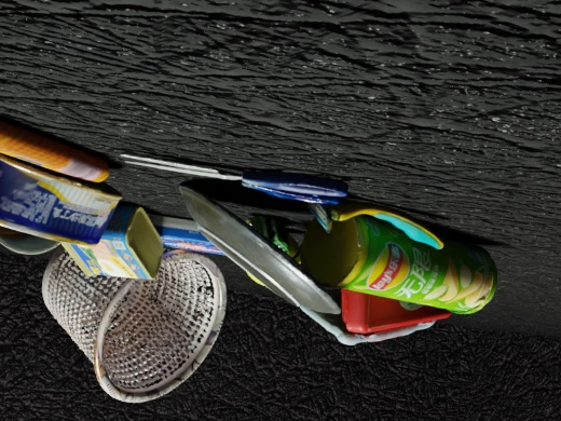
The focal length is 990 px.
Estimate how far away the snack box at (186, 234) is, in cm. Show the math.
Edge pixels: (149, 215), (223, 255)
Real size across the view ≈ 10.2 cm
Size in pixels = √((223 - 149)² + (255 - 215)²) = 84 px
Depth = focal length × real size / size in pixels = 990 × 10.2 / 84 = 120.2 cm
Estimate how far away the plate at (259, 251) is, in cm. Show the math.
Edge pixels: (179, 187), (338, 314)
Real size across the view ≈ 17.7 cm
Size in pixels = √((338 - 179)² + (314 - 187)²) = 203 px
Depth = focal length × real size / size in pixels = 990 × 17.7 / 203 = 86.3 cm
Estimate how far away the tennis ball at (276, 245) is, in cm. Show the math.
Edge pixels: (265, 228), (264, 285)
Real size across the view ≈ 6.5 cm
Size in pixels = √((265 - 264)² + (285 - 228)²) = 57 px
Depth = focal length × real size / size in pixels = 990 × 6.5 / 57 = 112.9 cm
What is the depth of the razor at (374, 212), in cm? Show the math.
Edge pixels: (311, 208), (436, 235)
Real size across the view ≈ 10.5 cm
Size in pixels = √((436 - 311)² + (235 - 208)²) = 128 px
Depth = focal length × real size / size in pixels = 990 × 10.5 / 128 = 81.2 cm
